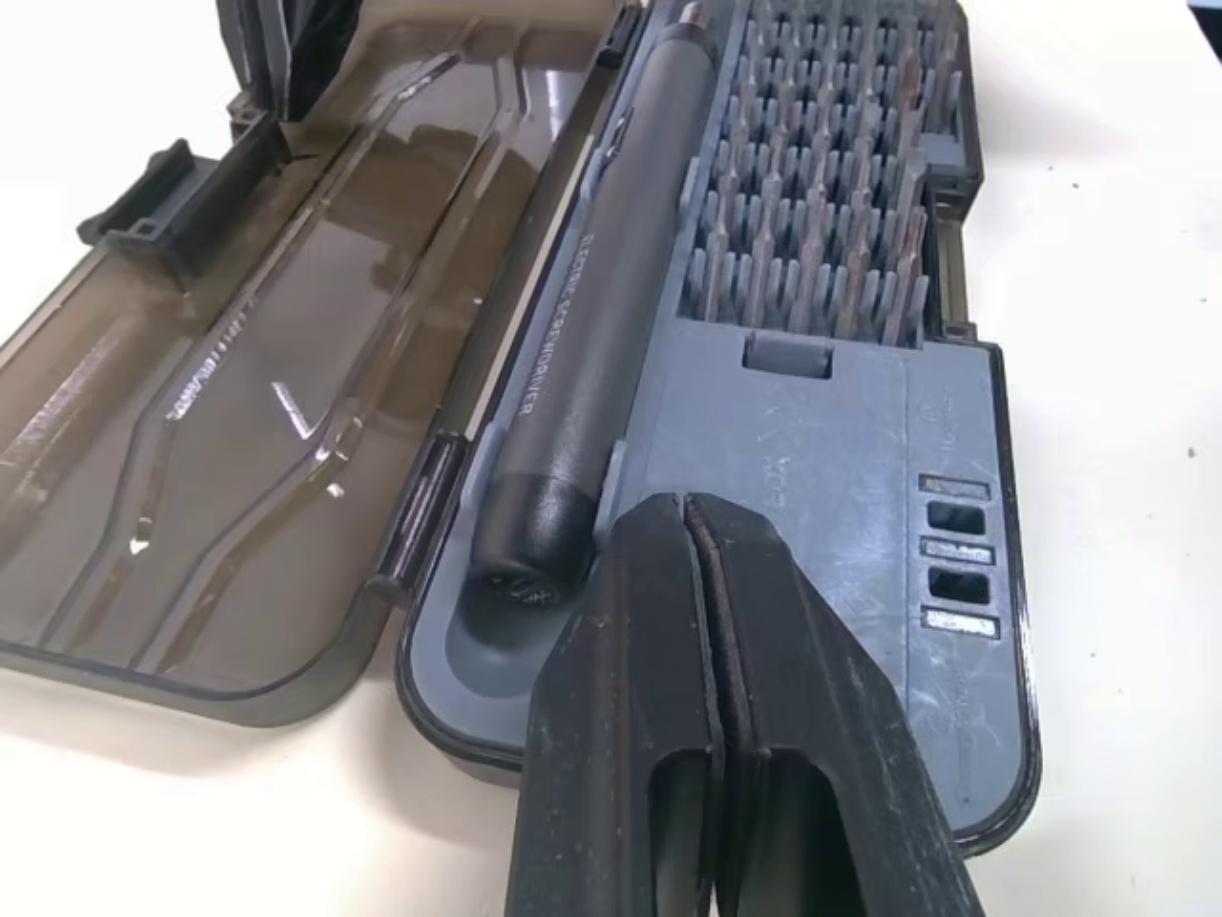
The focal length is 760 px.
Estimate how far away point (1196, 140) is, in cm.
18.5
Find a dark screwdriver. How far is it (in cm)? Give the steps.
Location: (585, 325)
Endpoints: (562, 290), (654, 316)
Apparent size = √((654 − 562)² + (316 − 290)²) = 96 px
Physical size ≈ 1.6 cm
Distance = focal length × physical size / apparent size = 760 × 1.6 / 96 = 12.7 cm
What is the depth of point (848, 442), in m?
0.115
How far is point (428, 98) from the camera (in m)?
0.199
